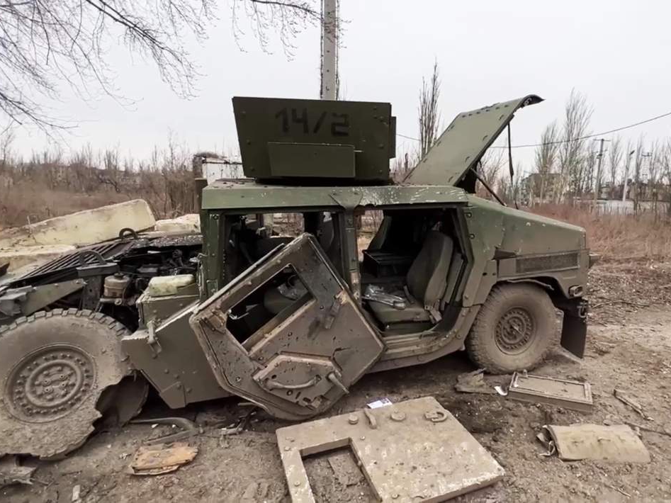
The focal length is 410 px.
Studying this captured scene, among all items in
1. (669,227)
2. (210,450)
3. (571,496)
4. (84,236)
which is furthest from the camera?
(669,227)

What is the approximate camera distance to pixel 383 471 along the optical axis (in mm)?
2345

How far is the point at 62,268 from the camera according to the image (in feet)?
12.1

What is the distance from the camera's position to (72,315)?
115 inches

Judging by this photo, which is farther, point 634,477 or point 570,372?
point 570,372

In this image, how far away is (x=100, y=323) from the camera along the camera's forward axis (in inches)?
115

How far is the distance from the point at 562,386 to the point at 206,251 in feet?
10.1

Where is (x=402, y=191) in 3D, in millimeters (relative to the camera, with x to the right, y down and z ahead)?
(487, -438, 2978)

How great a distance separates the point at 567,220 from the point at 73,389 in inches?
552

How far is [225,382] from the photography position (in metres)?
2.61

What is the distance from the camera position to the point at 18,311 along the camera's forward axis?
10.3ft

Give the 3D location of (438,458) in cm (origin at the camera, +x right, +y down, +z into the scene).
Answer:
(62, 125, 245)

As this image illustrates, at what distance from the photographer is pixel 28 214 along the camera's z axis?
41.8 ft

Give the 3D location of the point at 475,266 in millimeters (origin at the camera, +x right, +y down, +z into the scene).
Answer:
(1112, 115, 3230)

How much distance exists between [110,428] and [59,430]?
0.36 meters

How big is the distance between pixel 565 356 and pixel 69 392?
14.0ft

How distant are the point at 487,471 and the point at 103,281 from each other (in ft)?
11.0

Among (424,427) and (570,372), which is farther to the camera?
(570,372)

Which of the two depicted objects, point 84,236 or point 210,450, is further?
point 84,236

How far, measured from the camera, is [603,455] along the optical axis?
262cm

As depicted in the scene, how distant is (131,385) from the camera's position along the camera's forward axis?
9.92 ft

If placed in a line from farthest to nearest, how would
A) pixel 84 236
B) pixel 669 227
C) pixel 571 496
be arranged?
pixel 669 227 → pixel 84 236 → pixel 571 496

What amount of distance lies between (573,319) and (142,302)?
3.81 meters
